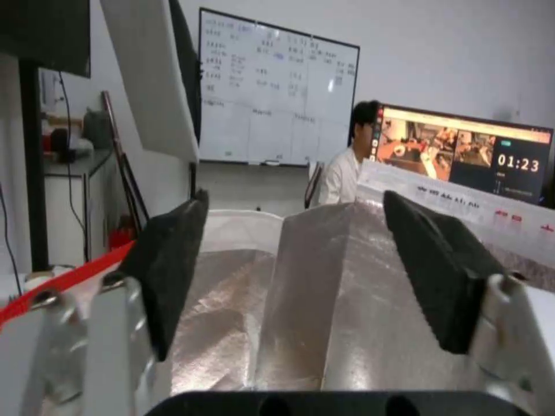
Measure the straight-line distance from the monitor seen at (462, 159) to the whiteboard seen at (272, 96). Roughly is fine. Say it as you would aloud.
one hundred eighty-seven centimetres

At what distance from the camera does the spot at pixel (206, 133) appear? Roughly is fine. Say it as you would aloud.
two hundred fifty-seven centimetres

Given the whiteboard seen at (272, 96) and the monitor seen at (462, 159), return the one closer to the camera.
the monitor

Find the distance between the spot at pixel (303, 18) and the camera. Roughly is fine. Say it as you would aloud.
two hundred sixty-four centimetres

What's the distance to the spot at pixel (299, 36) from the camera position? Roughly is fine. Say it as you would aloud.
two hundred sixty-five centimetres

